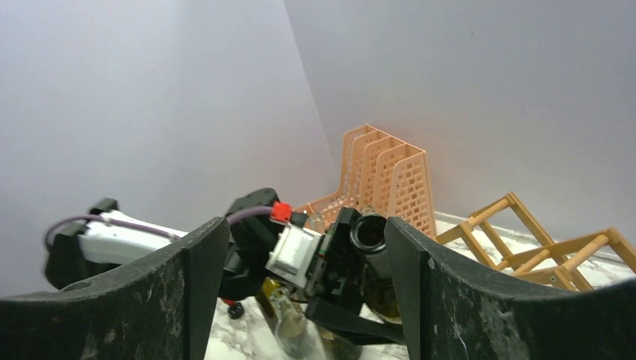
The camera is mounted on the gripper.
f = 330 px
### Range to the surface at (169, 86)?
82.6 cm

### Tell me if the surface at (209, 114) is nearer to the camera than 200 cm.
yep

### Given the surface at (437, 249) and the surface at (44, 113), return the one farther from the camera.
the surface at (44, 113)

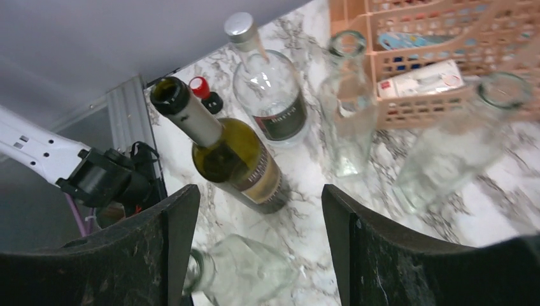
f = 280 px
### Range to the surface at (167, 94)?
19.9 cm

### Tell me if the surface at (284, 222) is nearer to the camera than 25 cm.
nope

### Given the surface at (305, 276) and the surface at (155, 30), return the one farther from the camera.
the surface at (155, 30)

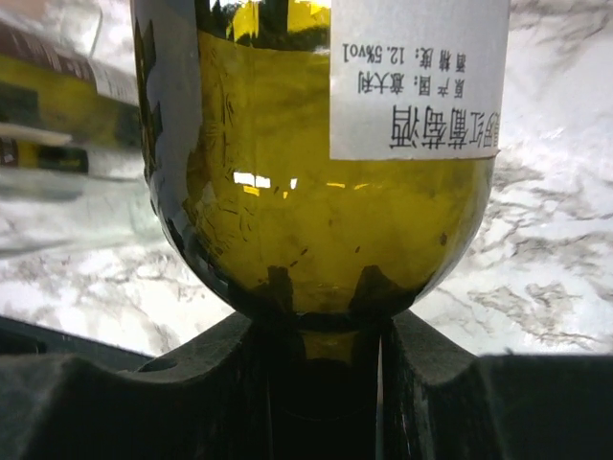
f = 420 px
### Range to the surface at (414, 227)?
8.3 cm

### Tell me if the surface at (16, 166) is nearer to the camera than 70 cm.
yep

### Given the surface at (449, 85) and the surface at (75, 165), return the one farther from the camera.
the surface at (75, 165)

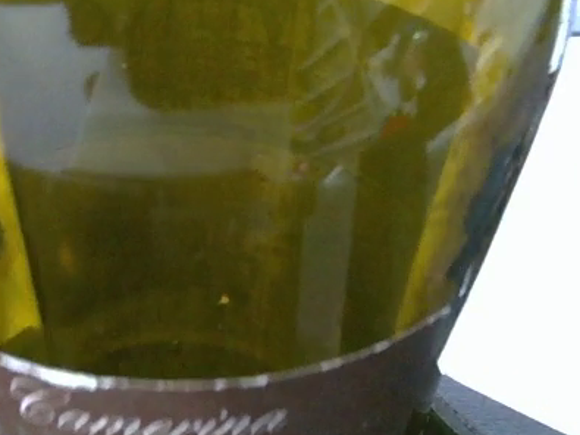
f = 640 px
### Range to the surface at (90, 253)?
6.0 cm

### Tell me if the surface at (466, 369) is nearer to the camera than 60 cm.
yep

